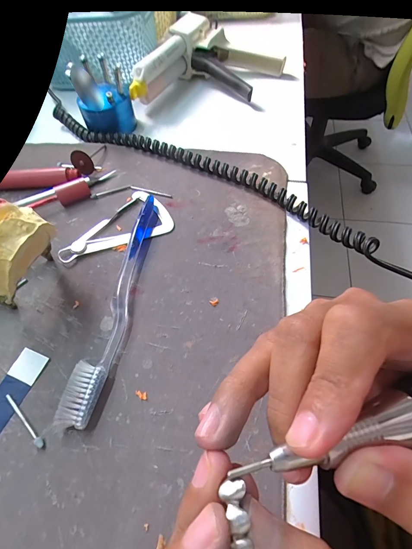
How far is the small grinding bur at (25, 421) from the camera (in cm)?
18.2
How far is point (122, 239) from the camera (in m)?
0.260
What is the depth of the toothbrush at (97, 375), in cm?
22.5
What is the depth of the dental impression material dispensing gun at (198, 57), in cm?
38.5
